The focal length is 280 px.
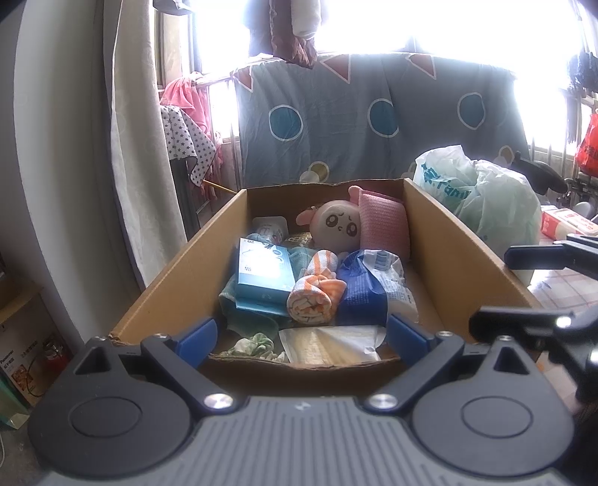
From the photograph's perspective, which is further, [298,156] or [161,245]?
[298,156]

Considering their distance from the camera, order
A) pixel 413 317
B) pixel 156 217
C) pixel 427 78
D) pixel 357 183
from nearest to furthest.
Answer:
1. pixel 413 317
2. pixel 357 183
3. pixel 156 217
4. pixel 427 78

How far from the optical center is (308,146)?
1.55 m

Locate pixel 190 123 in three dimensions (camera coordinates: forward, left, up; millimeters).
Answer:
(1114, 520, 623)

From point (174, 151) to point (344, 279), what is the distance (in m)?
0.97

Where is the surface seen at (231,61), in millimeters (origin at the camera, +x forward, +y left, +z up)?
(1566, 497, 1384)

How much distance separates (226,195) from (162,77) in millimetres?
1152

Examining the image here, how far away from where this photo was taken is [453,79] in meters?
1.14

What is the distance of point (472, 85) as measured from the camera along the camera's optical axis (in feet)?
3.64

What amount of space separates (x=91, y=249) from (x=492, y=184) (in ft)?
2.85

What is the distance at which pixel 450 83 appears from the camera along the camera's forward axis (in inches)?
45.43

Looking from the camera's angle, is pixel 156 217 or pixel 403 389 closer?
pixel 403 389

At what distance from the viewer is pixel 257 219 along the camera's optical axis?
0.47 m

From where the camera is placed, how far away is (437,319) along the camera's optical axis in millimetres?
276

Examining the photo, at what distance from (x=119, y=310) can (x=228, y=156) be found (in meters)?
1.41

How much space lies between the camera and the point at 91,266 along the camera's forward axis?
594 mm

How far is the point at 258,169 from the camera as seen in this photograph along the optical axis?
1689 mm

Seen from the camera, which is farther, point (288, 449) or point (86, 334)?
point (86, 334)

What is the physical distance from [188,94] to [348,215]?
1.69 metres

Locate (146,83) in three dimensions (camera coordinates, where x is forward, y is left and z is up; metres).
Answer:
(0.609, 0.459, 0.516)

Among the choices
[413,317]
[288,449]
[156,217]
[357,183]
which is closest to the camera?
[288,449]

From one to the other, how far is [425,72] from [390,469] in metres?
1.69

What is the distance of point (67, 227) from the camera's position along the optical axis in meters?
0.52
